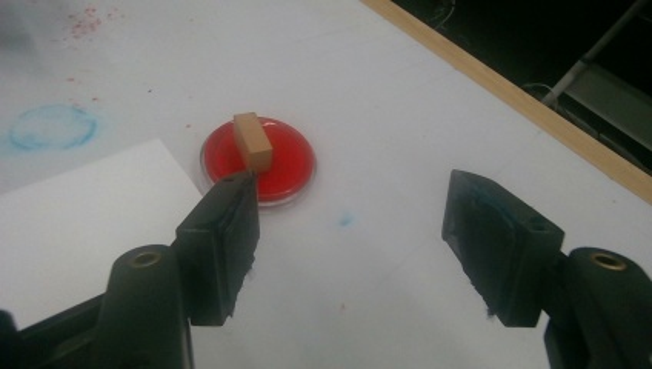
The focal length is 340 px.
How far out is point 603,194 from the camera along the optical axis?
0.320 m

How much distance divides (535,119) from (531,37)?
1406mm

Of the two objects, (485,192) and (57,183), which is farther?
(57,183)

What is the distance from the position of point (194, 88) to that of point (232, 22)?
0.121 meters

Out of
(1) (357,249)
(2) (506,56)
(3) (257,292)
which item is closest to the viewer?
(3) (257,292)

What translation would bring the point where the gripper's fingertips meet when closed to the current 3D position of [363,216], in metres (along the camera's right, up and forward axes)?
(0.019, -0.016, 0.128)

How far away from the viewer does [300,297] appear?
19.4cm

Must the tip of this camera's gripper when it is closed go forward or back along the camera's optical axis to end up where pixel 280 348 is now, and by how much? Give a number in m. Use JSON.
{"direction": "forward", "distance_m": 0.063}

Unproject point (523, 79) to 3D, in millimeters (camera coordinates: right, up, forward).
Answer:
(946, 501, 1584)

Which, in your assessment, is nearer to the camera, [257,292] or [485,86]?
[257,292]

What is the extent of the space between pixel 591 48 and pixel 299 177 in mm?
1609

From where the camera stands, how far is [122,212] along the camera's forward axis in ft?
0.661

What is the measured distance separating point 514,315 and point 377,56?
0.356 m

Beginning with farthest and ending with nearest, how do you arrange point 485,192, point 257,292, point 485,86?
point 485,86
point 257,292
point 485,192

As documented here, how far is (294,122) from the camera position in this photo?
0.284 meters

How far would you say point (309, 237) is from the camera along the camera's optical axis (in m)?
0.220

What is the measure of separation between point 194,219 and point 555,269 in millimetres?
77

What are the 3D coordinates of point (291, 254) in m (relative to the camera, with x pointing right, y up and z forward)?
(-0.021, -0.044, 0.209)

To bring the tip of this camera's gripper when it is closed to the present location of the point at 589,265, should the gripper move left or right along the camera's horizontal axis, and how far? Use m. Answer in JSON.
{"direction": "right", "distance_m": 0.042}

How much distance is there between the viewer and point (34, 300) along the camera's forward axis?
164 millimetres

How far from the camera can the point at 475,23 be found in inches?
67.00

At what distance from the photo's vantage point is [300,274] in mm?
203

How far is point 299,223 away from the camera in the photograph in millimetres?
224

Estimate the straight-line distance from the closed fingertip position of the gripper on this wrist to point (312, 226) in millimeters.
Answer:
116

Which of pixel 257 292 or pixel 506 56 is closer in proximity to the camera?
pixel 257 292

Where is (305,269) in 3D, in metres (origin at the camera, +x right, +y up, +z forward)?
(-0.012, -0.053, 0.205)

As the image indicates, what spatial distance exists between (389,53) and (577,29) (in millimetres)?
1408
